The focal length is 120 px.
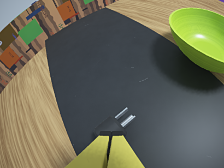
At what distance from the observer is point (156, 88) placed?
0.523 ft

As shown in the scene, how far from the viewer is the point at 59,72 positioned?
23.0cm

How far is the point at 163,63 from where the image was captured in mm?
179

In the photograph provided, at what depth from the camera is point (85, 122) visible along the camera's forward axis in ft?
0.520

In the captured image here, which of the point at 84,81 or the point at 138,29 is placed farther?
the point at 138,29

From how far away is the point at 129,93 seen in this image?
166 mm

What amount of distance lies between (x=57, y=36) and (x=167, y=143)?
37.8 cm

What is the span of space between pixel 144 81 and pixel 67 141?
13.7cm

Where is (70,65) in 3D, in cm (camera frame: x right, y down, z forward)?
(-8.1, -3.7, 23.2)

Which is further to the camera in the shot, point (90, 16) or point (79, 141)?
point (90, 16)

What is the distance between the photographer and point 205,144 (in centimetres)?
10.2

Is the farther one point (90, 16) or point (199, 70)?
point (90, 16)

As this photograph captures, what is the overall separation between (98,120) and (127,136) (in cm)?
4.4

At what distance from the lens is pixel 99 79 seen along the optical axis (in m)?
0.193

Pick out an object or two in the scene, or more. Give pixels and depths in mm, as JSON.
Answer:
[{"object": "bowl", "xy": [211, 40], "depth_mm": 175}, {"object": "charger", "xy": [114, 124], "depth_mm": 117}]

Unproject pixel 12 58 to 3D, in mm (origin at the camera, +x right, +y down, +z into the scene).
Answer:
(-423, -114, 399)

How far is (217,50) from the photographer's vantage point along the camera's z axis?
162 millimetres

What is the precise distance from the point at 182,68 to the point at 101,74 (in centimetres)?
12.8
